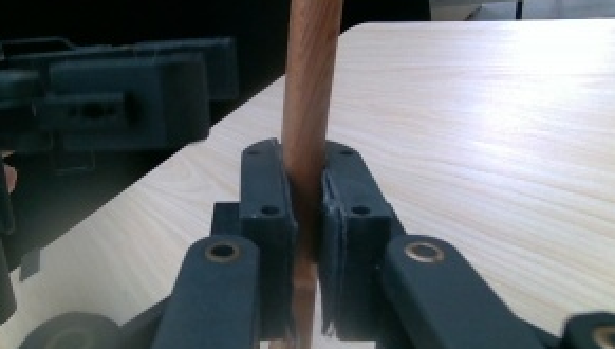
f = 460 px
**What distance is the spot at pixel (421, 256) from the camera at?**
73 millimeters

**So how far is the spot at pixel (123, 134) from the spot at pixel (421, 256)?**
83 millimeters

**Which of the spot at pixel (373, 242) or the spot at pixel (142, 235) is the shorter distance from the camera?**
the spot at pixel (373, 242)

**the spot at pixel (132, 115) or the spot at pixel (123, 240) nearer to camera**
the spot at pixel (132, 115)

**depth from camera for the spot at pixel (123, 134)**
117 millimeters

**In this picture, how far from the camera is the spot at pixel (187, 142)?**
121 millimeters

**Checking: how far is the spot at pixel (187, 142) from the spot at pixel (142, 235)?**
321 millimeters

